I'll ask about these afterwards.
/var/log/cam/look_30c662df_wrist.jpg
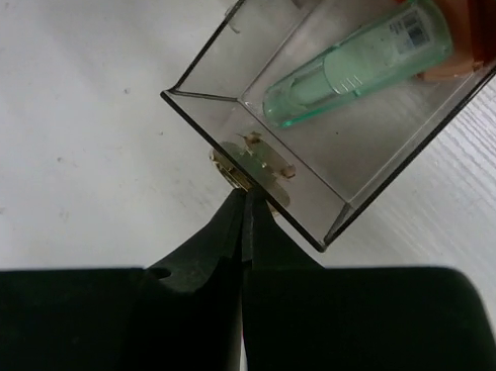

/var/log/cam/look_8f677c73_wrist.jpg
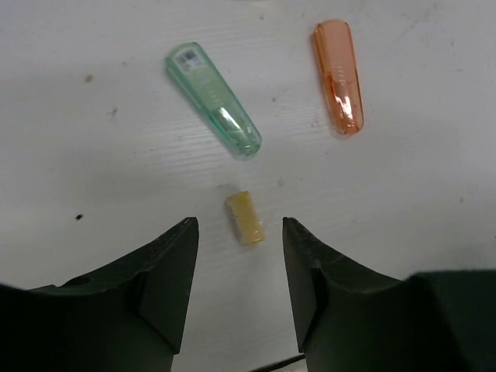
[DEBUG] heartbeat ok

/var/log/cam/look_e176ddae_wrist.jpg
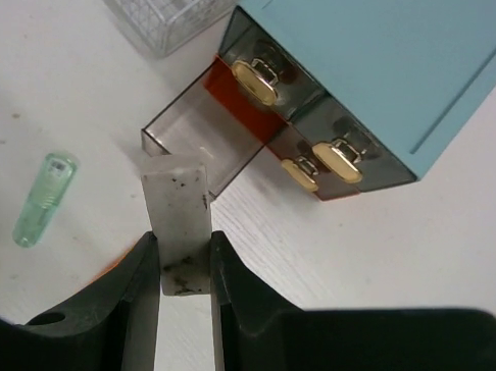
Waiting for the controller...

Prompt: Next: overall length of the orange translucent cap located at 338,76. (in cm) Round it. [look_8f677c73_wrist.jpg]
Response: 8

